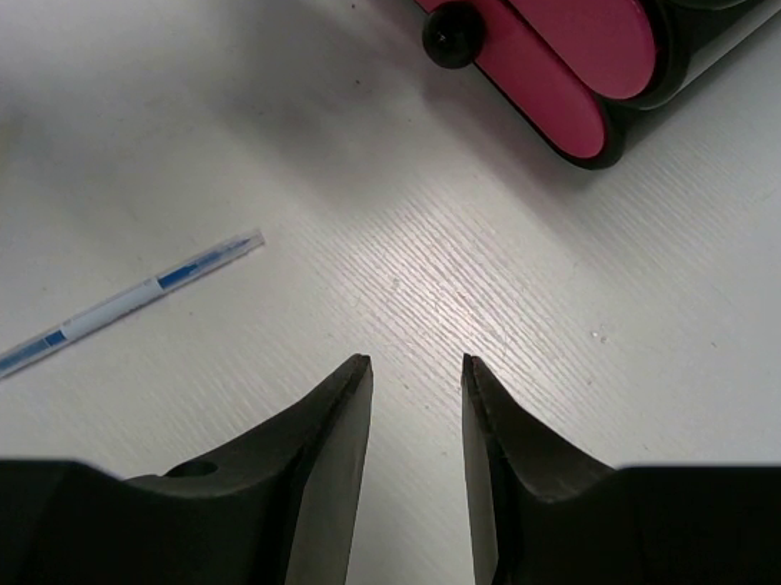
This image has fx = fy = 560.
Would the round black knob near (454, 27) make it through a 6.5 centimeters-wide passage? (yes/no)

Yes

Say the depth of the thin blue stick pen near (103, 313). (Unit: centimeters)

26.3 centimeters

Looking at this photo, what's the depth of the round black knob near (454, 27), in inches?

10.2 inches

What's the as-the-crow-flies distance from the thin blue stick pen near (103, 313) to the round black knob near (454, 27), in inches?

8.4 inches

